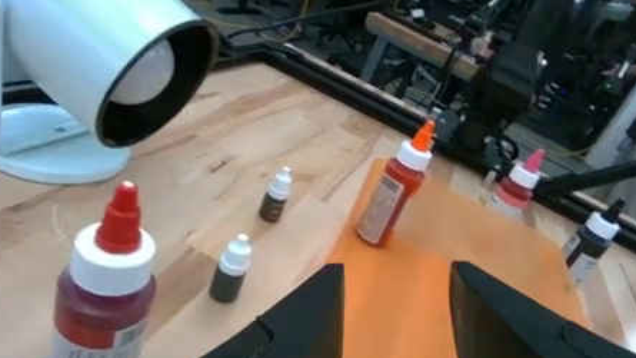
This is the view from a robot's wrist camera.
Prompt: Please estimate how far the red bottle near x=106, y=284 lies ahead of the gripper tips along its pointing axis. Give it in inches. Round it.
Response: 2 in

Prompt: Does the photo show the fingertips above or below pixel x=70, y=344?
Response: Above

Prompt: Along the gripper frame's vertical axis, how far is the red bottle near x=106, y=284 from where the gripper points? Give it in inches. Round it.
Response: 1 in down

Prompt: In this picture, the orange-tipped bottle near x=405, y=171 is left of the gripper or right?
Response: Right

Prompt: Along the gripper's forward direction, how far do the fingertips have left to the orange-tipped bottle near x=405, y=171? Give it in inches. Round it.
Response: 11 in

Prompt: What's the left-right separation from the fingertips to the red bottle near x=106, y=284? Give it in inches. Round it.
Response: 4 in to the left

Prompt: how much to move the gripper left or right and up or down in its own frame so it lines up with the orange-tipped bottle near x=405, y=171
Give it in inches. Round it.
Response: 1 in to the right, 2 in down

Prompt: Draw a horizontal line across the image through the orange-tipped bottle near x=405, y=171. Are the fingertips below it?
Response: Yes

